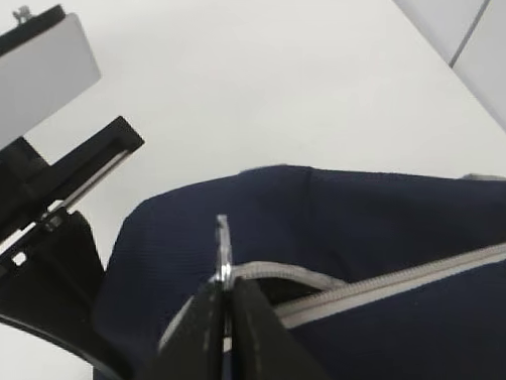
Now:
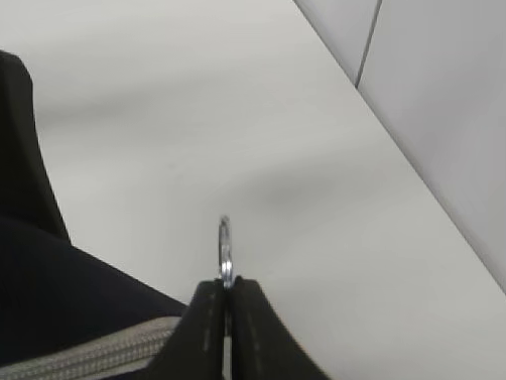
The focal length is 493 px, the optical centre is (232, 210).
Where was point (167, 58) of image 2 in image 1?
[277, 45]
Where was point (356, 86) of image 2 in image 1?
[451, 65]
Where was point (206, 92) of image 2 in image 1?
[319, 76]
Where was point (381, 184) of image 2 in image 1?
[490, 157]
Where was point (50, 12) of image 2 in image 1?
[158, 1]
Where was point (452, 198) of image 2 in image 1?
out of view
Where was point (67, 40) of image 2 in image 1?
[181, 29]
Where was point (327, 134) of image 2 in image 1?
[435, 113]
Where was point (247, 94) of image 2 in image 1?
[357, 77]
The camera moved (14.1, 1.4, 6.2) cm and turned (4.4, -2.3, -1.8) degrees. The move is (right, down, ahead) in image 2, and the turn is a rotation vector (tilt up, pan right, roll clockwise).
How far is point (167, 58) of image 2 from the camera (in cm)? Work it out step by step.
Same point in image 1: (277, 45)
Lens distortion: small
Without the rotation = (277, 45) rotated by (-4.4, 2.3, 1.8) degrees = (300, 87)
Shift in x = 300 - 167 = 133 px
Pixels from centre = 300 - 232 = 68 px
Depth = (focal length * move right - pixels from centre * move ahead) / shift = (493 * 14.1 - 68 * 6.2) / 133 = (6951.3 - 421.6) / 133 = 6529.7 / 133 = 49.1 cm
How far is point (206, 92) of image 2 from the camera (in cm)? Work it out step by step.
Same point in image 1: (319, 76)
Lens distortion: small
Without the rotation = (319, 76) rotated by (-4.4, 2.3, 1.8) degrees = (341, 118)
Shift in x = 341 - 206 = 135 px
Pixels from centre = 341 - 232 = 109 px
Depth = (focal length * move right - pixels from centre * move ahead) / shift = (493 * 14.1 - 109 * 6.2) / 135 = (6951.3 - 675.8) / 135 = 6275.5 / 135 = 46.5 cm
